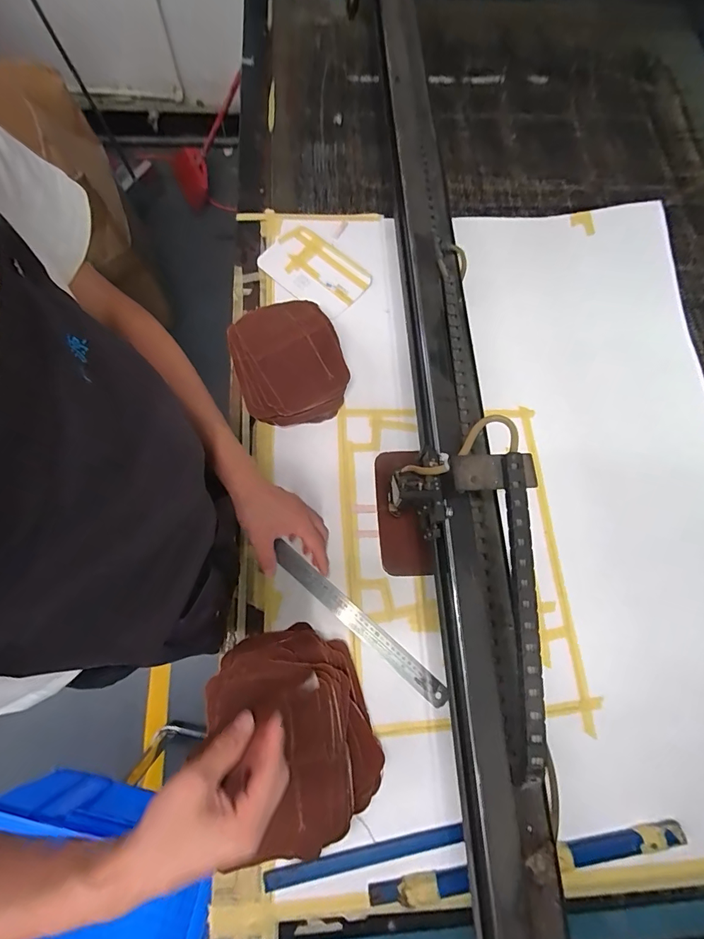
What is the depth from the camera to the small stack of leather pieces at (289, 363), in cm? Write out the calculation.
Opposite edges: (289, 301), (289, 427)
Real size across the view: about 21.3 cm
Apparent size = 427 - 301 = 126 px
Focal length: about 410 px
Depth = focal length * real size / apparent size = 410 * 21.3 / 126 = 69.3 cm
